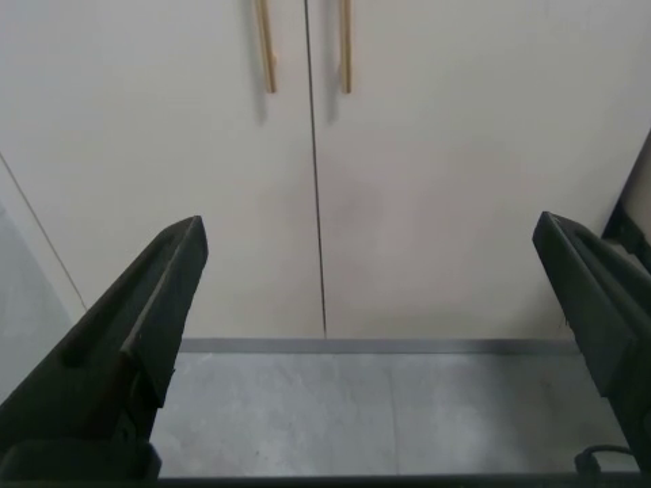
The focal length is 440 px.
The point at (x=483, y=453) has a depth from the camera of 71.0 cm.
In the comparison between the point at (x=536, y=288) and the point at (x=280, y=95), the closer to the camera is the point at (x=280, y=95).
The camera is separated from the point at (x=60, y=296) by 72.2 cm.
Looking at the point at (x=193, y=400) and the point at (x=183, y=90), what sits nearer the lens is the point at (x=183, y=90).
